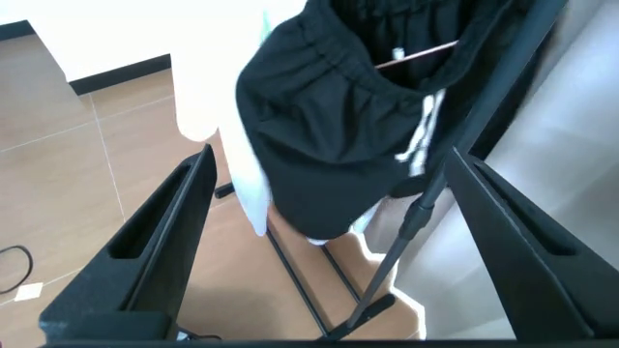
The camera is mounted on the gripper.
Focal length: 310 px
Compute the depth of the spot at (265, 282) in camera coordinates. I need it in m.
about 1.19 m

Compute the depth of the spot at (81, 150) in camera coordinates. I need it in m.
about 1.46 m

Compute the depth of the spot at (114, 49) in camera coordinates. I need it in m.
about 1.63 m

Compute the depth of the spot at (204, 326) in camera coordinates. I need it in m.
about 1.09 m

Compute the depth of the spot at (124, 63) in camera coordinates. I need it in m.
about 1.71 m

Compute the depth of the spot at (62, 101) in camera coordinates. I need it in m.
about 1.64 m

